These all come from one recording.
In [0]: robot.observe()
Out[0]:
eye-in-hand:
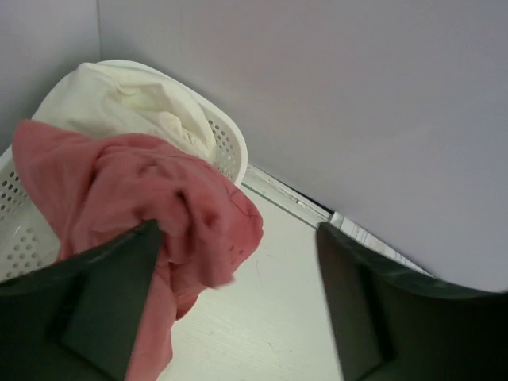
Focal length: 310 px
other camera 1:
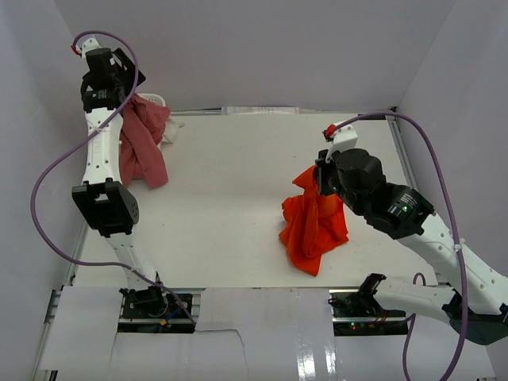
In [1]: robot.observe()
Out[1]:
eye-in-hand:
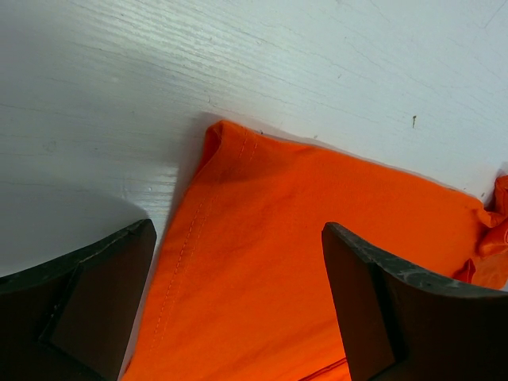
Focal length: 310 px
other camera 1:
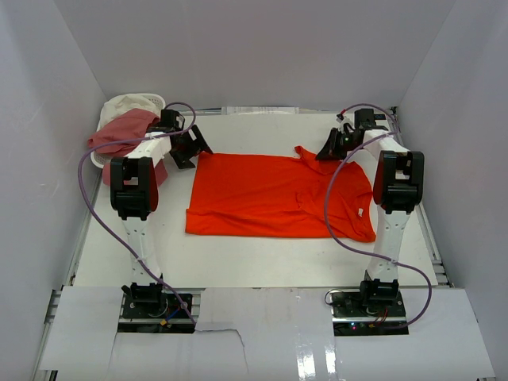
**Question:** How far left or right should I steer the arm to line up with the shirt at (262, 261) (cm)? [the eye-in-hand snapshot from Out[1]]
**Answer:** About 1.5cm to the right, I think.

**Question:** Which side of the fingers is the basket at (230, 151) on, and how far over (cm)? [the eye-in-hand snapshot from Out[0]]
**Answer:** Should be 2.1cm to the left.

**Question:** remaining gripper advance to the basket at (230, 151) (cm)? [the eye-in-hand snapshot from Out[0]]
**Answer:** 23.7cm.

